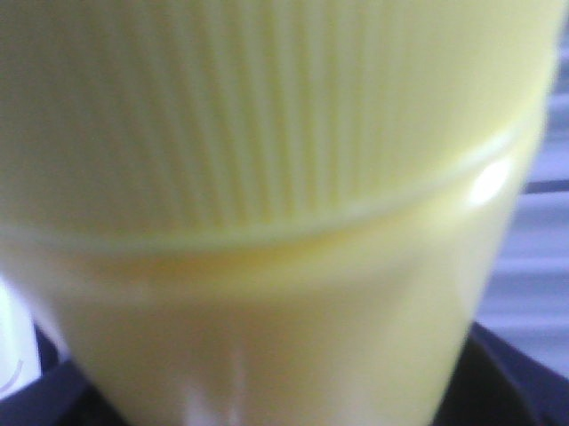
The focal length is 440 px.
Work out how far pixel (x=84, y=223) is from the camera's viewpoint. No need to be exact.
0.05 m or so.
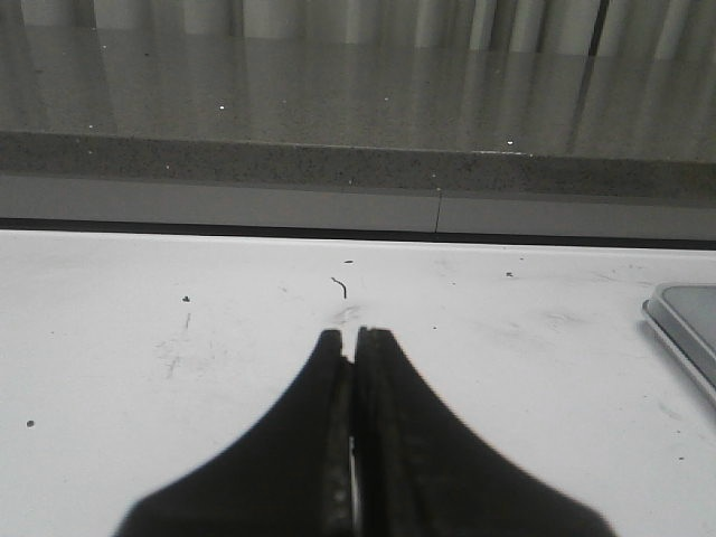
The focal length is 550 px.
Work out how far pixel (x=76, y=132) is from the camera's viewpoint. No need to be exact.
0.49 m or so.
